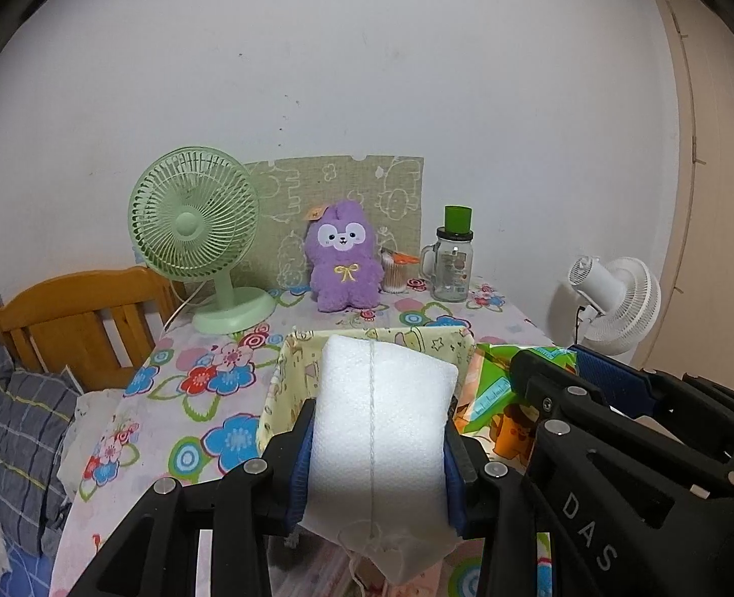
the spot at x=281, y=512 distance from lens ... 59 millimeters
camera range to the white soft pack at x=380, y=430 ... 84 millimeters
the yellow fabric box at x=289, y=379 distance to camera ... 279 millimeters
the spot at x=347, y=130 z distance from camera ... 570 millimeters
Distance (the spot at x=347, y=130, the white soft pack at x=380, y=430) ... 621 millimeters
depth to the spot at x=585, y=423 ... 66 millimeters
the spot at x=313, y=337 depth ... 317 millimeters
